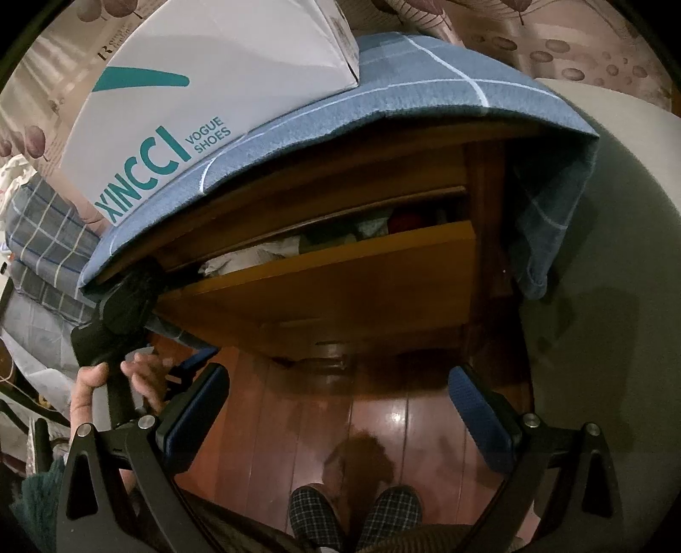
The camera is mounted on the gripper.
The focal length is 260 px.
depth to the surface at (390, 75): 10.4 cm.
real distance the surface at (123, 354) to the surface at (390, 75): 30.6 cm.
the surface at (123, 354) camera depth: 18.3 cm.
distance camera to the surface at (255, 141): 9.9 cm.
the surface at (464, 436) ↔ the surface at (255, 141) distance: 52.1 cm.
